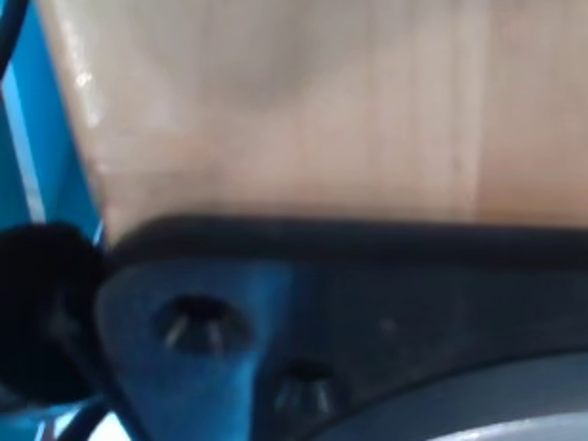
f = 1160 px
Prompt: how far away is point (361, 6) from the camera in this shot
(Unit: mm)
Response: The estimated depth of point (361, 6) from the camera is 109 mm.

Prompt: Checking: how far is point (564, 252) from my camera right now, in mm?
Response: The distance between the lens and point (564, 252) is 127 mm.

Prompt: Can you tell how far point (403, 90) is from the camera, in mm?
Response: From the lens, point (403, 90) is about 116 mm away.

